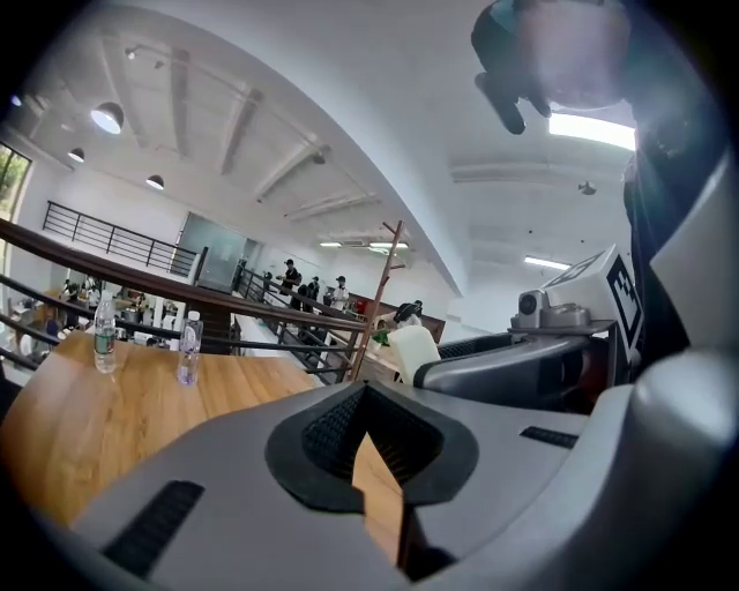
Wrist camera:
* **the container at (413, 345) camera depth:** 0.09 m.
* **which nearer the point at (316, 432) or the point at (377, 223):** The point at (316, 432).
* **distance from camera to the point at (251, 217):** 4.45 m.
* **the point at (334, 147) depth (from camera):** 0.94 m.
